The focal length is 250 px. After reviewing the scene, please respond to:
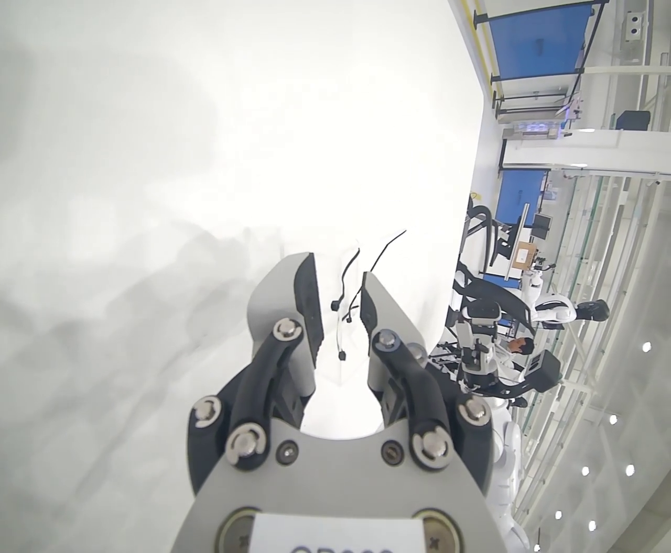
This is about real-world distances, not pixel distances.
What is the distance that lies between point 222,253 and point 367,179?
14.4cm

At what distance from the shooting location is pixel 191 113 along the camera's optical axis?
0.096m

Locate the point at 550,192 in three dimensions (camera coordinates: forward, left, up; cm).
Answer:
(484.6, -419.4, 168.8)

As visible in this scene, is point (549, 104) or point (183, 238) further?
point (549, 104)

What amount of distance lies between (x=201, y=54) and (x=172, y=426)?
0.166 metres

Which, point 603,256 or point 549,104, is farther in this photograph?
point 603,256

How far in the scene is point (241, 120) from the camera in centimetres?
11.4

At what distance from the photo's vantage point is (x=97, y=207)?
7.9 centimetres

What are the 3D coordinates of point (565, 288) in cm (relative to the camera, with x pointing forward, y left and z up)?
(478.8, -445.7, -24.9)

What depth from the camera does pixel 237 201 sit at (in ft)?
0.402

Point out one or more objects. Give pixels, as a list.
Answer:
- zip ties (384,251)

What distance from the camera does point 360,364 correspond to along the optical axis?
0.291 meters

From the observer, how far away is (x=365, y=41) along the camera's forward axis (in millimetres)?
173

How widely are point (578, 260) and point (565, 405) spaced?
277.6cm

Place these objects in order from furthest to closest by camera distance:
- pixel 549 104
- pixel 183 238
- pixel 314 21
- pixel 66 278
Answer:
pixel 549 104, pixel 314 21, pixel 183 238, pixel 66 278

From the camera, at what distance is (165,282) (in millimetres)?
103

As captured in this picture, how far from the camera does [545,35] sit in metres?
2.219

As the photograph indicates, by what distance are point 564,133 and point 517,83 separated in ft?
6.685
